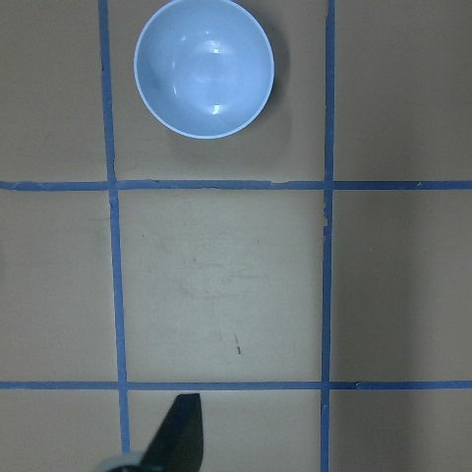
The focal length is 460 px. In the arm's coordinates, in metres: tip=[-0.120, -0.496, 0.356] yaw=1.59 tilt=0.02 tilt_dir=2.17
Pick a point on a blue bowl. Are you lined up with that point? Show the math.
Blue bowl: at (203, 56)
Going straight down, the gripper lands at: (310, 255)
Gap right in the picture ≈ -0.109 m
Gap up in the picture ≈ 0.217 m
Picture right, in the arm's axes = (cos(yaw), sin(yaw)) = (cos(1.59), sin(1.59)) = (-0.019, 1.000)
Picture up, in the arm's axes = (-sin(yaw), cos(yaw)) = (-1.000, -0.019)
Move = gap right × picture right + gap up × picture up = -0.109 × (-0.019, 1.000) + 0.217 × (-1.000, -0.019) = (-0.215, -0.113) m
Target = tip + move = (-0.120, -0.496) + (-0.215, -0.113) = (-0.335, -0.609) m
Distance to move = √((-0.215)² + (-0.113)²) = 0.243 m
Lined up (within 0.02 m)? 0.243 ≥ 0.02, so no
